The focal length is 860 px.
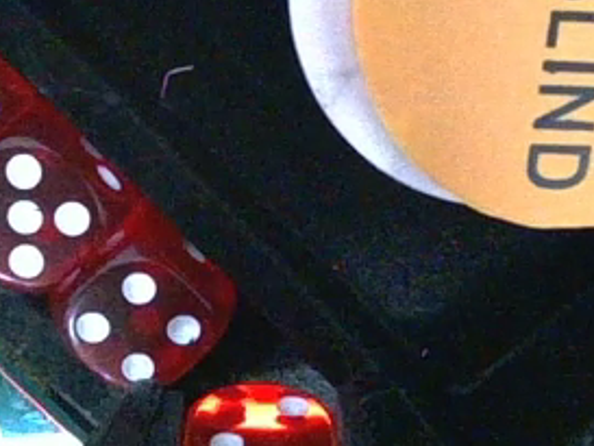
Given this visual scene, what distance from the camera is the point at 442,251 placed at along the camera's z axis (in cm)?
11.0

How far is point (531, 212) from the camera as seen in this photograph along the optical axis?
87 mm

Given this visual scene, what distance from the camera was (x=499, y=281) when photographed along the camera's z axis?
0.367ft

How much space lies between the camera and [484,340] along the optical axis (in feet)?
0.38

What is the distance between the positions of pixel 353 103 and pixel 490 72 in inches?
0.53

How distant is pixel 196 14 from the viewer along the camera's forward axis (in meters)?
0.10

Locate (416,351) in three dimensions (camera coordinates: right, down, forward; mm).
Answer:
(15, 16, 114)

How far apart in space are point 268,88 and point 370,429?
0.136 ft

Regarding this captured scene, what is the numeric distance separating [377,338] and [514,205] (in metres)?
0.03

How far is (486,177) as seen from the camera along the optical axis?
8.5cm

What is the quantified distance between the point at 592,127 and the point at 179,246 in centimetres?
4.5

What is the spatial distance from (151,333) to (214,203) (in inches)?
0.63

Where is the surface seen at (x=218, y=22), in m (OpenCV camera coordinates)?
(-0.009, -0.023, 0.097)

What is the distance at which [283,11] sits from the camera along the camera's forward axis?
0.320 ft

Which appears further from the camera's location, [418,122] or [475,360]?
[475,360]

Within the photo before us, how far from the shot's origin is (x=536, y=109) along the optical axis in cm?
8.3

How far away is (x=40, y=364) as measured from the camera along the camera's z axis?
9.7 cm

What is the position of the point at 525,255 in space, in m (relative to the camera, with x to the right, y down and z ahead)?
(0.029, 0.004, 0.111)

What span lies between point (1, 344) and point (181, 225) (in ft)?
0.08
